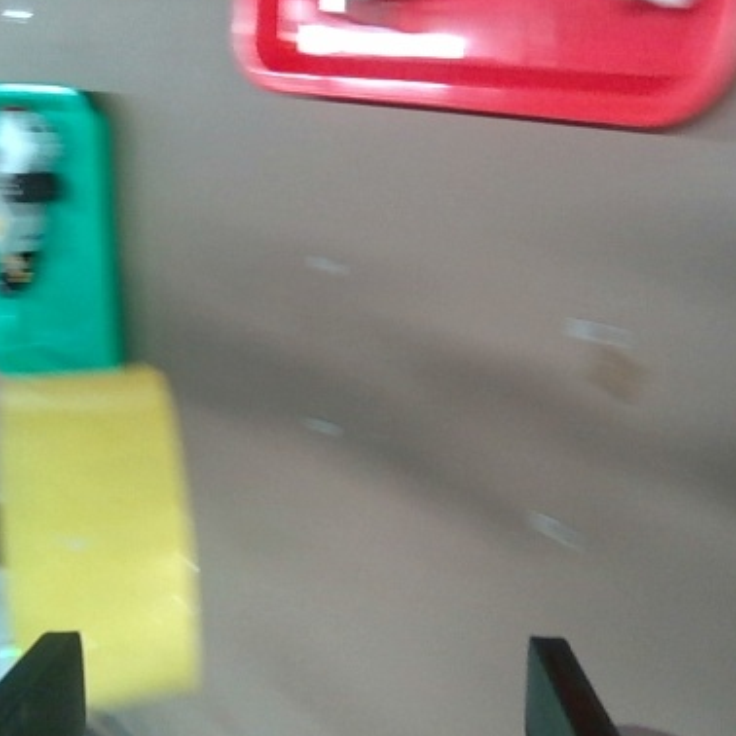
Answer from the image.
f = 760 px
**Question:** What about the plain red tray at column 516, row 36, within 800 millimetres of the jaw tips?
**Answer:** Yes.

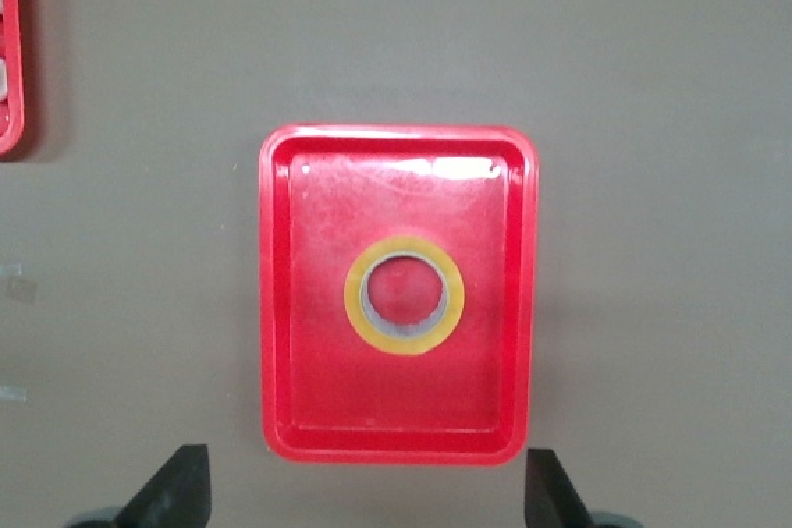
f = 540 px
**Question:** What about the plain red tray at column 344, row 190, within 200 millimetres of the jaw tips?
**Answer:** No.

